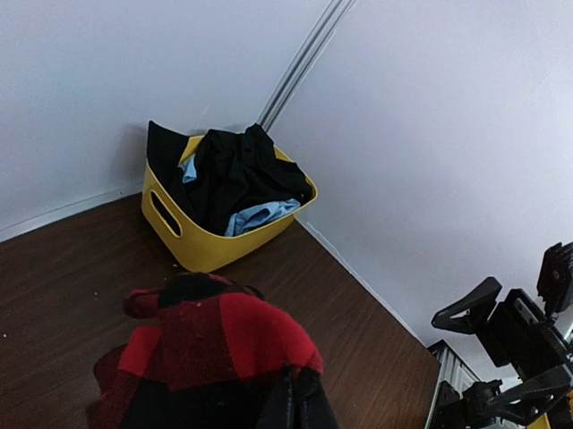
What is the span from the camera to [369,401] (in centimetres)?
44.8

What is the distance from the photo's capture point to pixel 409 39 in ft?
1.63

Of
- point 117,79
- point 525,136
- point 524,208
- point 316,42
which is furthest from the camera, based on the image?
point 316,42

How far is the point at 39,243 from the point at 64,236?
0.139 ft

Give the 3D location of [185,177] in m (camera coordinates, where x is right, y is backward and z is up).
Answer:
(-0.175, -0.462, 0.075)

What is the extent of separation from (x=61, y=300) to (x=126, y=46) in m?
0.34

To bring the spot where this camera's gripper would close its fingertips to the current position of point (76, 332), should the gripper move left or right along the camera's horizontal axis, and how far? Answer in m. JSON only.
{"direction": "left", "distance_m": 0.273}

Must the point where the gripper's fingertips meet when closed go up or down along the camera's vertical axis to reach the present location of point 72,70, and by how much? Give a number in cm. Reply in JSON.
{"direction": "up", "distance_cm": 23.6}

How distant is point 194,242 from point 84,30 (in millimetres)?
309

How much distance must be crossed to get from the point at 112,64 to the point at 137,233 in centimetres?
26.4

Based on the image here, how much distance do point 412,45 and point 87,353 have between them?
0.74 m

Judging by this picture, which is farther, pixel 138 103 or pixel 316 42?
pixel 316 42

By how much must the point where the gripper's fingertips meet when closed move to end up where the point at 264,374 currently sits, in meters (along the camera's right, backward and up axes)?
(-0.011, -0.001, 0.001)

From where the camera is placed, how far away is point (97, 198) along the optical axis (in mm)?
439

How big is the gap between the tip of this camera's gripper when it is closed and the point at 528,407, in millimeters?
221

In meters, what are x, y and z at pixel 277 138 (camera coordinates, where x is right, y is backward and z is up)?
(-0.042, -0.732, 0.212)

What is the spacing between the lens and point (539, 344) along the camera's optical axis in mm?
184

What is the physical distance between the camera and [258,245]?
0.53 m

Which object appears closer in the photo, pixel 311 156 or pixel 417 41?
pixel 417 41

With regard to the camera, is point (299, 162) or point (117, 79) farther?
point (299, 162)

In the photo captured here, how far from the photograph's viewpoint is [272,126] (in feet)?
2.39

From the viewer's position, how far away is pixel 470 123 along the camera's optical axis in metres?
0.49

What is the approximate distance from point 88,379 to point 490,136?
2.428 ft

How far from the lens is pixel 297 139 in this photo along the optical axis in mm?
703

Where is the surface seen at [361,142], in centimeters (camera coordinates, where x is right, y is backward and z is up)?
(14.5, -62.3, 17.5)

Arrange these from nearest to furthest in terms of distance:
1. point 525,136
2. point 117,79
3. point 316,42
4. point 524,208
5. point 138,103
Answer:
point 117,79
point 138,103
point 525,136
point 524,208
point 316,42

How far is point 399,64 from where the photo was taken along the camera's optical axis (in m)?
0.53
